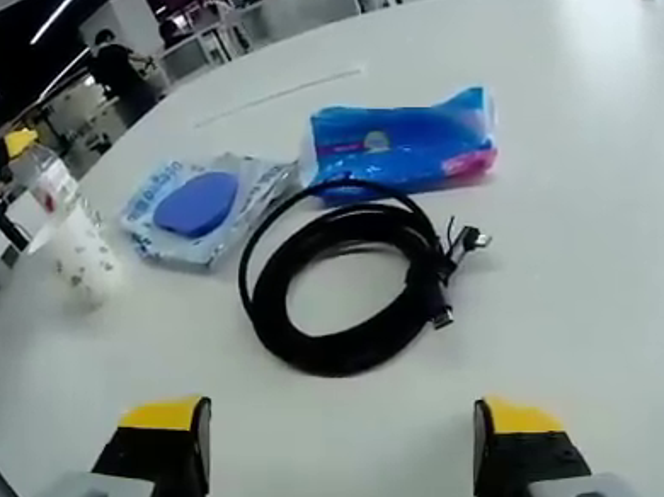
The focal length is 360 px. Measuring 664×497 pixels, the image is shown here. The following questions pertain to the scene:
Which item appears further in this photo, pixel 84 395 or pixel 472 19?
pixel 472 19

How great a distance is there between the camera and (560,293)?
0.14 metres

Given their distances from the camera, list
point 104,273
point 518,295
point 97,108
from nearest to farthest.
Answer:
point 518,295
point 104,273
point 97,108

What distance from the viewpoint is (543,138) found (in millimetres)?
215

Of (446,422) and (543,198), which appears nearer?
(446,422)

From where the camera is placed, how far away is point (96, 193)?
559 millimetres

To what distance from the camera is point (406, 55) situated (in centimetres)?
44.1

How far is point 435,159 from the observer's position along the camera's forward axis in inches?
8.88

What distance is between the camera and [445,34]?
0.47 meters

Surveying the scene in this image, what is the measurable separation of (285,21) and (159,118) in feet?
3.09

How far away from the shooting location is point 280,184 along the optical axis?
255 millimetres

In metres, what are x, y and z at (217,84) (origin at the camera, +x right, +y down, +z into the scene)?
(-0.288, -0.409, 0.796)

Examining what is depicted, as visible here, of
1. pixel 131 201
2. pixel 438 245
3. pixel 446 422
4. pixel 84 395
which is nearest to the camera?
pixel 446 422

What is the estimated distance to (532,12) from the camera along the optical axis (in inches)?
18.19

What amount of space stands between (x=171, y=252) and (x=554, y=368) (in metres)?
0.27

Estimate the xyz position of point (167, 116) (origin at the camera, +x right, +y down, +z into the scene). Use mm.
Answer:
(-402, -321, 768)

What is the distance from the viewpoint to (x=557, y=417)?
0.337 feet

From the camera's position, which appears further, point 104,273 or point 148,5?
point 148,5

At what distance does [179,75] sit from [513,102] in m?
2.98

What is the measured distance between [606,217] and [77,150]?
525.0cm

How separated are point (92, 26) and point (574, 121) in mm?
5572

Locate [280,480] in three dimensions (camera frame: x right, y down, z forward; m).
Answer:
(-0.022, 0.096, 0.125)

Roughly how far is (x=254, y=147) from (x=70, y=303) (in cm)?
26.7
